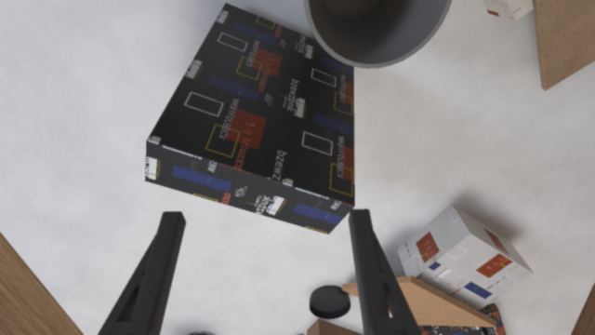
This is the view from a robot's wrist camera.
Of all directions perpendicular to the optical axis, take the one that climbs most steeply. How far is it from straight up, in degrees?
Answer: 58
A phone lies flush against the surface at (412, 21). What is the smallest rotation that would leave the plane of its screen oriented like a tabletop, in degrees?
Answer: 83
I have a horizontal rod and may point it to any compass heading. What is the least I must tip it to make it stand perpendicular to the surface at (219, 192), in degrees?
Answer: 72
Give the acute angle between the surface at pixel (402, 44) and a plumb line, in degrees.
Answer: 7
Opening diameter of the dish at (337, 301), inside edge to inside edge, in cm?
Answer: 6
